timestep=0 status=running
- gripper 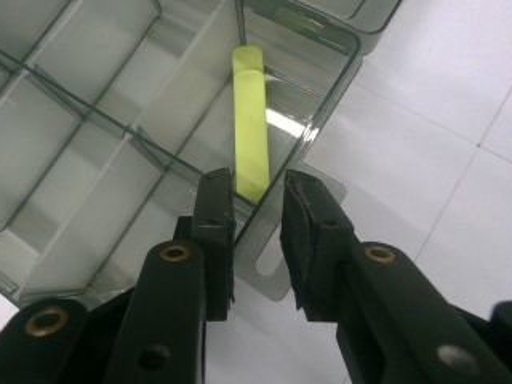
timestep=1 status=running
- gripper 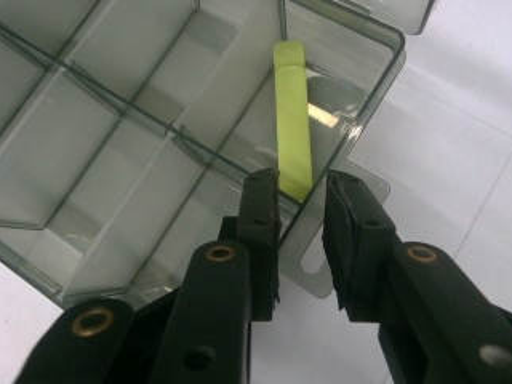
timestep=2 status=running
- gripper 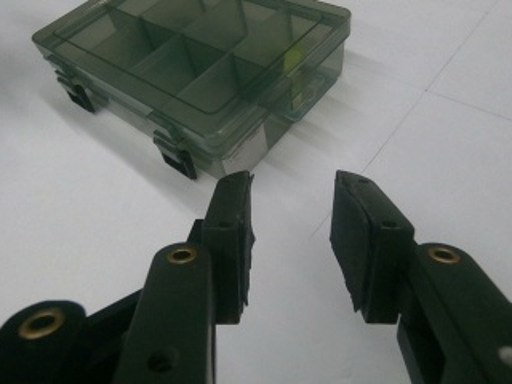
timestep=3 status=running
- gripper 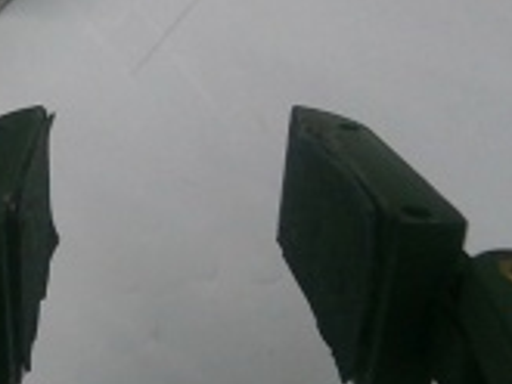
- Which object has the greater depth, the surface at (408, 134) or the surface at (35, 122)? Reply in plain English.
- The surface at (408, 134) lies farther out.
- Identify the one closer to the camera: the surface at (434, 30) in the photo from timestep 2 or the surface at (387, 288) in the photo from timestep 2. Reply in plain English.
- Should be the surface at (387, 288) in the photo from timestep 2.
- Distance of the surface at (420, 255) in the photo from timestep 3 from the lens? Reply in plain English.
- I'd say 3.1 in.
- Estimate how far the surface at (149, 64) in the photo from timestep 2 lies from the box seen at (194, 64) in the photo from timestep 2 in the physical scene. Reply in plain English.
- ~1.5 in
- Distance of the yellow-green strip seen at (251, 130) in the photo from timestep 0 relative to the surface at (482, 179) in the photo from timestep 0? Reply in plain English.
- About 3.7 in apart.
